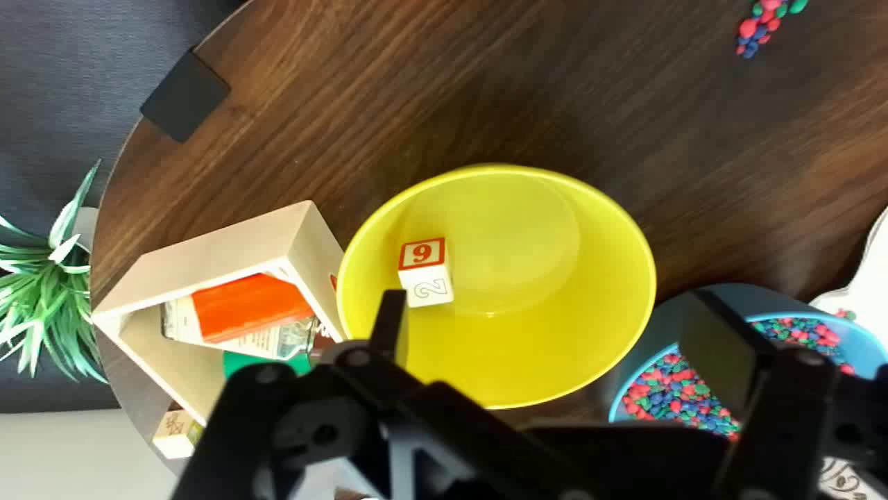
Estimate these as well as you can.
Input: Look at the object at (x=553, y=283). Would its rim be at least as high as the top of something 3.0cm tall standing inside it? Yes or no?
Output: yes
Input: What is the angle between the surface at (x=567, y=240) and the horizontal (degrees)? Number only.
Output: 13
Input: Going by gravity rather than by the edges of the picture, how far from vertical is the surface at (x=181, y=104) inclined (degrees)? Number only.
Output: 90
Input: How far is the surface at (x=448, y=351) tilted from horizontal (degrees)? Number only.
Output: 71
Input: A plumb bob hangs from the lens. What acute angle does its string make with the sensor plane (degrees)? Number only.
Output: 54
